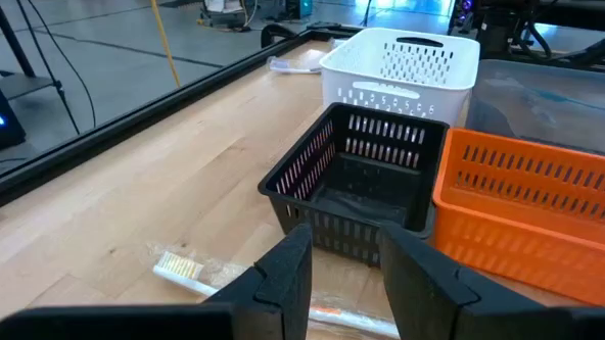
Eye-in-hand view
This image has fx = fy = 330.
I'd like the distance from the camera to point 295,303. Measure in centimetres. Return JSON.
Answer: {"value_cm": 7.1}
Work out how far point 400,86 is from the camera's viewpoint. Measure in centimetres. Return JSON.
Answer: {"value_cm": 29.0}
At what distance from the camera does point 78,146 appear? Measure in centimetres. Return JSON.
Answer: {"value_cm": 33.1}
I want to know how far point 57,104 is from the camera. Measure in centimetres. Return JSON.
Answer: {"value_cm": 238.1}
